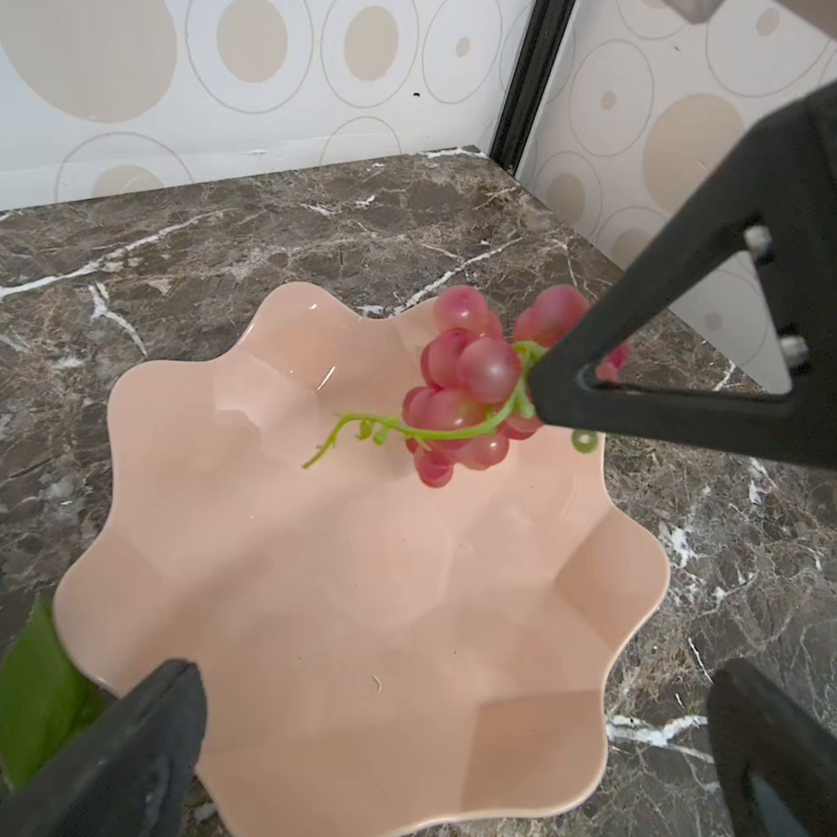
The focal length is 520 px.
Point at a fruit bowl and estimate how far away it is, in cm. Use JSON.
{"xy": [406, 626], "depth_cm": 25.3}
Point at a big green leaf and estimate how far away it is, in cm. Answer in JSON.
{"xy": [44, 697], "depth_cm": 14.7}
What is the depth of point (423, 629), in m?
0.253
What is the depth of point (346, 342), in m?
0.304
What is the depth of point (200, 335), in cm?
33.9
